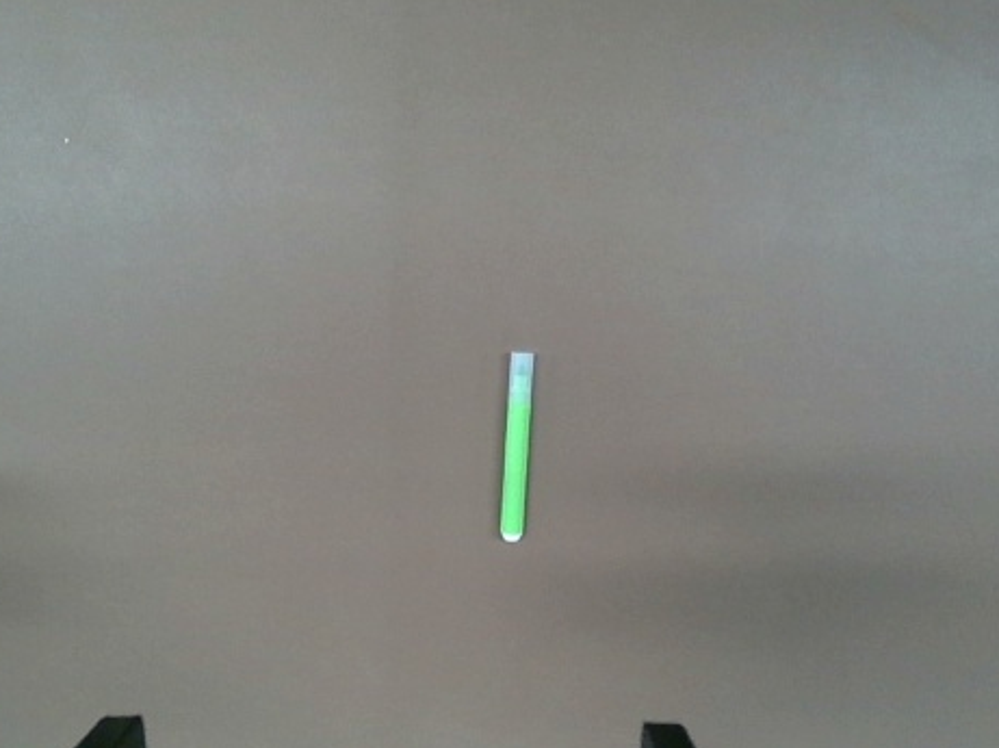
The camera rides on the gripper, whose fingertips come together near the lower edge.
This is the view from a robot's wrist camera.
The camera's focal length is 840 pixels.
The distance separating the green pen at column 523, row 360 from the fingertips is 428 millimetres.
